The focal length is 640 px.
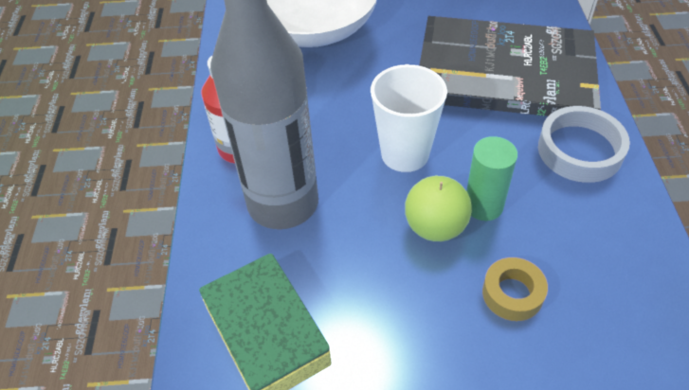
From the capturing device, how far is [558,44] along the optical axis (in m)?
0.786

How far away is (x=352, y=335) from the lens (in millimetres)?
572

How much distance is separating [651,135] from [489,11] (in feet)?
3.794

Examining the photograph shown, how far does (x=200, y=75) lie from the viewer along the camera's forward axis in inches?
31.54

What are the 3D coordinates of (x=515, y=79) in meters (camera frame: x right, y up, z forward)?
(0.202, 0.136, 0.748)

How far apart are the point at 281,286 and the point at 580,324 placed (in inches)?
10.70

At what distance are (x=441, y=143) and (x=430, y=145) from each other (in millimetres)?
48

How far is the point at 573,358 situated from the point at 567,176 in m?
0.208

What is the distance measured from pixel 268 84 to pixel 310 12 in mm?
400

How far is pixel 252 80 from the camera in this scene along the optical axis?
1.636 ft

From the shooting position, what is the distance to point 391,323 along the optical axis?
22.75 inches

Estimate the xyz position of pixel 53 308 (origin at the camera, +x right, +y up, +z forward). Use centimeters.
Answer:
(-68.6, -26.7, 152.2)

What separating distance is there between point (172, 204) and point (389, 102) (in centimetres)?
114.8

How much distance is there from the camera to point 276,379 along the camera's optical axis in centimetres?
51.2

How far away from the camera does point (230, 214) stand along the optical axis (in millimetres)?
663

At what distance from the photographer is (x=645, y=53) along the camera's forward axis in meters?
2.018

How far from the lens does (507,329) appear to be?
1.867ft

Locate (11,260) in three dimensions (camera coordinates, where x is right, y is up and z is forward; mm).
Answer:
(-828, -164, 1611)
